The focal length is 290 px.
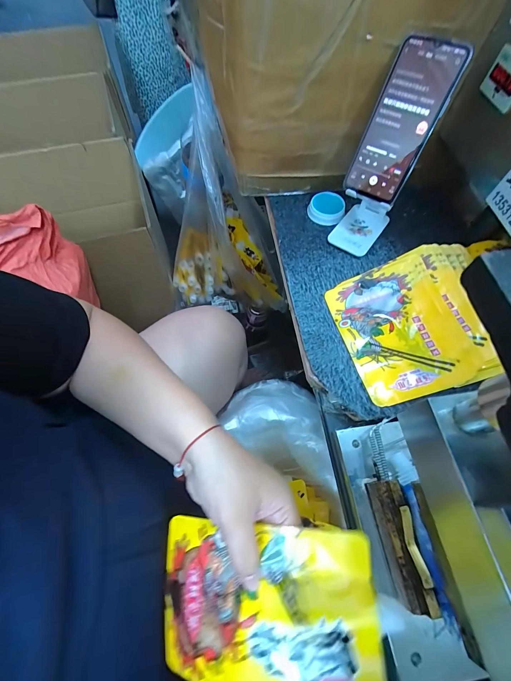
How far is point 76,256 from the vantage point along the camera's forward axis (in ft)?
1.603

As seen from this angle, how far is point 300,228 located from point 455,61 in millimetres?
244

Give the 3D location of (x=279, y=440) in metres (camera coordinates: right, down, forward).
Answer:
(0.041, 0.168, 0.489)

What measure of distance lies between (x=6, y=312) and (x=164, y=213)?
103.4cm

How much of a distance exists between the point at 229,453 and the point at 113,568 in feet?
0.510

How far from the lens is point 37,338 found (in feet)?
0.971

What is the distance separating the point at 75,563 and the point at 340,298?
0.398m

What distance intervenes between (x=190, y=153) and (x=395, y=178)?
1.506ft

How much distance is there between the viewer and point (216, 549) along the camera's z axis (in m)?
0.252

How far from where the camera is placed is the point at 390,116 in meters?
0.350

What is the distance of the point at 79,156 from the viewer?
0.807 metres

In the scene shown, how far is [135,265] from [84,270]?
21.8 centimetres

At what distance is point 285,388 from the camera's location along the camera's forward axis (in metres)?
0.535

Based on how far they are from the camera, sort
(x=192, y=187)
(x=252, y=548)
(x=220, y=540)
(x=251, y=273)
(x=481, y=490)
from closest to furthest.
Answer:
(x=481, y=490)
(x=252, y=548)
(x=220, y=540)
(x=192, y=187)
(x=251, y=273)

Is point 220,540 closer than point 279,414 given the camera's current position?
Yes

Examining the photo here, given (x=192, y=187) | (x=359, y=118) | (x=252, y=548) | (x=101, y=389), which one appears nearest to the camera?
(x=252, y=548)

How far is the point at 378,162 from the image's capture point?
1.228ft

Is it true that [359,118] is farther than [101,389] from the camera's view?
Yes

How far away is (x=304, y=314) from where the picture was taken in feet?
1.331

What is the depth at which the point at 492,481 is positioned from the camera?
0.524ft

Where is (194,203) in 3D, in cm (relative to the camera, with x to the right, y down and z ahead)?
(-14.9, -33.6, 70.6)

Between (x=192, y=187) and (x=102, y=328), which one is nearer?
(x=102, y=328)

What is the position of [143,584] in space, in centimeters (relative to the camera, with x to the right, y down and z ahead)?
(-10.9, 23.7, 28.1)
